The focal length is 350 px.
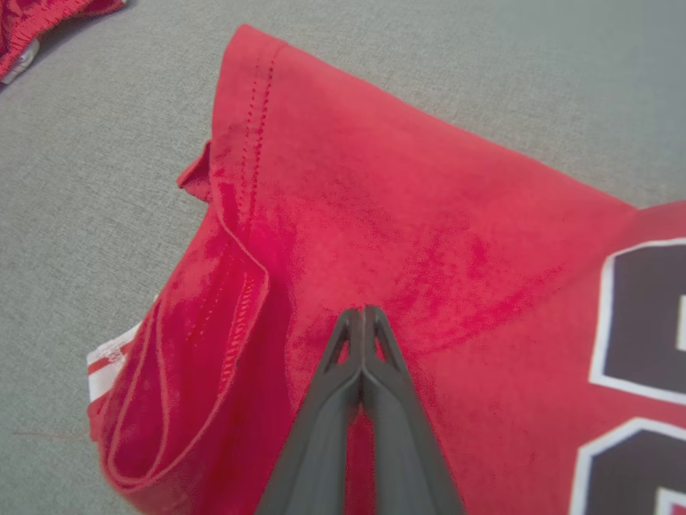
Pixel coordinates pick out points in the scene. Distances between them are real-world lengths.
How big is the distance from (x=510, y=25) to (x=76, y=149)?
267 mm

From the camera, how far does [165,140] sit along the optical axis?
197 millimetres

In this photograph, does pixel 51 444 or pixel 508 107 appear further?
pixel 508 107

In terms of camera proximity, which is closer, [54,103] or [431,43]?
[431,43]

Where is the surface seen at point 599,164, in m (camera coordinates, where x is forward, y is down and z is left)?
(0.151, -0.041, -0.113)

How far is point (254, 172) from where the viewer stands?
0.406 ft

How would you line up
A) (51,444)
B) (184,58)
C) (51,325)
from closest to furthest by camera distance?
(51,444) < (51,325) < (184,58)

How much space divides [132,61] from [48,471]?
243 millimetres

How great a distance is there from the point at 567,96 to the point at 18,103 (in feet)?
1.14

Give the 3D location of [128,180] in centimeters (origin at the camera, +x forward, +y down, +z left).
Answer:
(18.9, -4.0, 11.3)

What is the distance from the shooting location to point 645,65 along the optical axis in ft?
0.58

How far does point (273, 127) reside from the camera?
0.405 ft

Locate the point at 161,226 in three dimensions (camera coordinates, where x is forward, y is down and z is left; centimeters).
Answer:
(17.2, -1.5, 8.6)

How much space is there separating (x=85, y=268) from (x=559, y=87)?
9.89 inches

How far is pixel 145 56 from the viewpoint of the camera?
0.798ft

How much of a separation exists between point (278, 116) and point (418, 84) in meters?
0.10

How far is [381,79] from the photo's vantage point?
0.19 meters

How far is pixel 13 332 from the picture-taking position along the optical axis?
170mm

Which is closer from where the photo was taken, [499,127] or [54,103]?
[499,127]

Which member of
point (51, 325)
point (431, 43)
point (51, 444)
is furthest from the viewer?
point (431, 43)

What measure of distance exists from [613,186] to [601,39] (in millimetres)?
111

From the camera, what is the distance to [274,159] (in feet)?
0.40

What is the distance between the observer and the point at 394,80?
0.630 feet
